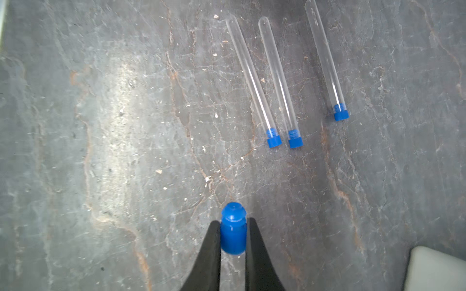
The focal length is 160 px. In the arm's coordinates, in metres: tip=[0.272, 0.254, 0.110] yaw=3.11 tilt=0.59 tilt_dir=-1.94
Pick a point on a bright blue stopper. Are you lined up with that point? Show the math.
Bright blue stopper: pixel (233, 230)
Going straight down, the gripper lands at: (230, 234)
Error right in the image ≈ 0.000 m
Error up in the image ≈ 0.005 m
Image right, in the arm's axes = (cos(yaw), sin(yaw)) = (cos(3.11), sin(3.11)) = (-1.000, 0.032)
Image up, in the arm's axes = (-sin(yaw), cos(yaw)) = (-0.032, -1.000)
Move = error right * image right + error up * image up = 0.000 * (-1.000, 0.032) + 0.005 * (-0.032, -1.000) = (0.000, -0.005) m
New position = tip + move = (0.272, 0.254) + (0.000, -0.005) = (0.272, 0.249) m
Length of the move = sqrt(0.000^2 + (-0.005)^2) = 0.005 m
Lined up (within 0.02 m)? 0.005 < 0.02, so yes
